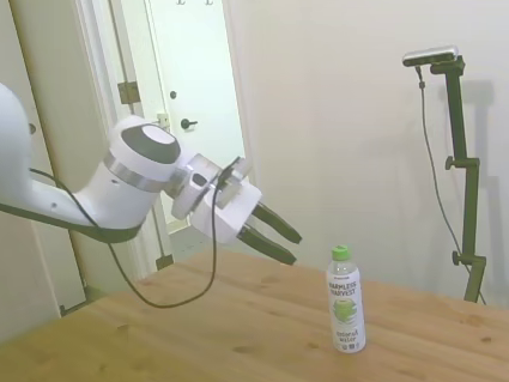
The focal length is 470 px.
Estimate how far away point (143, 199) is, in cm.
67.0
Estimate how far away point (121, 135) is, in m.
0.65
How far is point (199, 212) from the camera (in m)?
0.69
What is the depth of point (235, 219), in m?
0.70
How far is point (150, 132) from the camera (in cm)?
67.2
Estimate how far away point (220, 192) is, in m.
0.76
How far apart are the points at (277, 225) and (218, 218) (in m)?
0.17
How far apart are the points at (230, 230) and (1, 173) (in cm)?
29.8
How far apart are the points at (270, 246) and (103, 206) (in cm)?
25.0
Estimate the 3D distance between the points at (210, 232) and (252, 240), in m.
0.07
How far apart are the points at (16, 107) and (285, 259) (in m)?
0.42
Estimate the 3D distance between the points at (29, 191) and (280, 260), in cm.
36.6
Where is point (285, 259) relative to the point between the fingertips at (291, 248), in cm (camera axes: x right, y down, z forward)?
-1.1, 1.2, -4.5
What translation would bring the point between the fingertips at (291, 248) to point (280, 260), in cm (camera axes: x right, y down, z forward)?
-1.8, 1.4, -4.4
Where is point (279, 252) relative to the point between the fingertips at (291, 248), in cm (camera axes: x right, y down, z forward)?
-2.0, 0.0, -5.0
